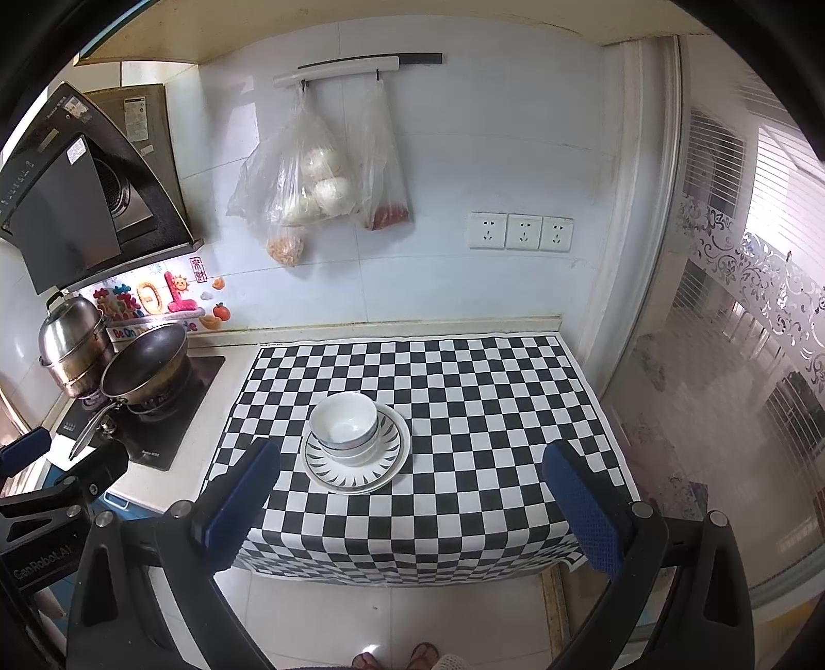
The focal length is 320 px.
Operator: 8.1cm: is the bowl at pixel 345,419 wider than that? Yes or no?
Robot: Yes.
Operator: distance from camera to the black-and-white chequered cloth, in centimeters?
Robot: 50cm.
